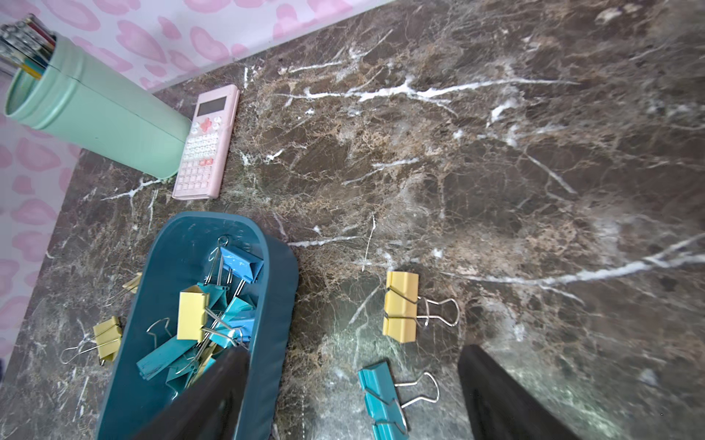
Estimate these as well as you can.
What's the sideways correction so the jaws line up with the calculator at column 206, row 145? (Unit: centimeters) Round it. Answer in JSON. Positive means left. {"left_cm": 21}
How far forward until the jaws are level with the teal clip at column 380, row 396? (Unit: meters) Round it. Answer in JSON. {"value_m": 0.05}
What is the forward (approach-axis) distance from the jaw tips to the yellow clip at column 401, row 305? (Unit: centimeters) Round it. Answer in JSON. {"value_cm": 9}
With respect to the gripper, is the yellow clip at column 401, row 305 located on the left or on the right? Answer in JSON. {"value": "right"}
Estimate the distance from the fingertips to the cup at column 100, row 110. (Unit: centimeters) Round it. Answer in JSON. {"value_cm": 40}
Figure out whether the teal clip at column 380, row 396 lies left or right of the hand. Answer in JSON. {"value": "right"}
